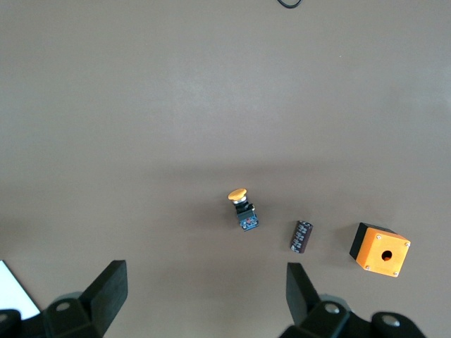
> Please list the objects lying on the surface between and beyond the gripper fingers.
A yellow-capped button, a small dark component, and an orange and black box
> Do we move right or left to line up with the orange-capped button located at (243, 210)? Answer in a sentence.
The orange-capped button located at (243, 210) lies to the gripper's right.
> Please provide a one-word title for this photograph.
Components
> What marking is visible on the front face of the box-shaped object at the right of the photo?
There is a dark round hole in the middle of its front face.
